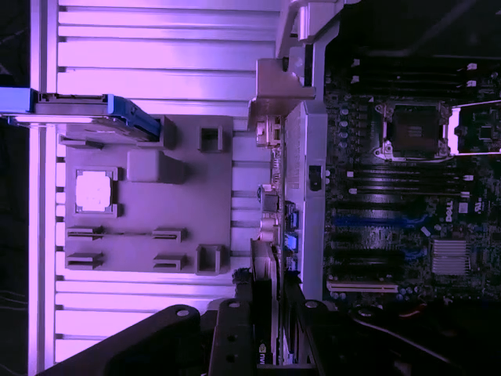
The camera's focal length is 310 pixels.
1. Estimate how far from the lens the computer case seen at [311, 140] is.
about 23.9cm
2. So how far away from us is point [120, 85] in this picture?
about 40.7cm
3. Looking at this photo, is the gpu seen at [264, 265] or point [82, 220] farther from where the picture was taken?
point [82, 220]
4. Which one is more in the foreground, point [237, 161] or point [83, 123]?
point [83, 123]
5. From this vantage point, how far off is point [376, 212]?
about 38.9cm
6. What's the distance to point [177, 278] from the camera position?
about 41.1cm
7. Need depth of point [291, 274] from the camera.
about 14.3cm
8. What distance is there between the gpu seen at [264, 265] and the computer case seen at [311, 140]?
about 12.6cm
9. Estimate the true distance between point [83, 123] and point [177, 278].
about 23.3cm
